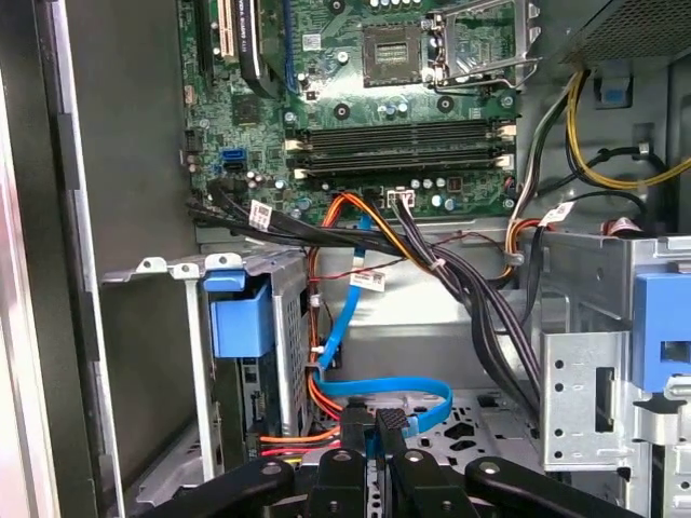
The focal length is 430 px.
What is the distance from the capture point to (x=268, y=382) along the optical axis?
207mm

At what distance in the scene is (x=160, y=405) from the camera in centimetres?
27.0

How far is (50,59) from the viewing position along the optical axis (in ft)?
0.576

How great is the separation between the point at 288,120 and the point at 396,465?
26.5 cm

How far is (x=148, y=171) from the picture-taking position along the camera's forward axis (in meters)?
0.266

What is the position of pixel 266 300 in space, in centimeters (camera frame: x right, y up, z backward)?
(-3.6, -1.7, -20.2)

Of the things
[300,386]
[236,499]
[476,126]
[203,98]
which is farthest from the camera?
[203,98]

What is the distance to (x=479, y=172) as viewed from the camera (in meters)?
0.312

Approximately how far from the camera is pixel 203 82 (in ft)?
1.059

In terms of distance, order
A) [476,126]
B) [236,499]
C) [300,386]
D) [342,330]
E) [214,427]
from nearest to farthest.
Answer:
[236,499] < [214,427] < [300,386] < [342,330] < [476,126]

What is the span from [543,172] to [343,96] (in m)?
0.158

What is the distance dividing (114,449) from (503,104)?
12.47 inches

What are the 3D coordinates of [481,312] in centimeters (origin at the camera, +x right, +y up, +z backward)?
(7.7, -2.7, -24.0)

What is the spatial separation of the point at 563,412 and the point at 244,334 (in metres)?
0.142

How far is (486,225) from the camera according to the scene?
32.3 cm

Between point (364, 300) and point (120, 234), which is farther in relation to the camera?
point (364, 300)

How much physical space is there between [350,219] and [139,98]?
0.155m

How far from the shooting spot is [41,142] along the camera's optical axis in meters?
0.176

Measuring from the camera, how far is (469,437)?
0.959 ft

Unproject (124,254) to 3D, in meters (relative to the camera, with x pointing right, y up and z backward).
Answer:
(-0.117, 0.005, -0.228)

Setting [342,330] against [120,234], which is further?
[342,330]

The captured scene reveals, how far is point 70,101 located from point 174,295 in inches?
6.15

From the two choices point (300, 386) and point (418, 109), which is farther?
point (418, 109)
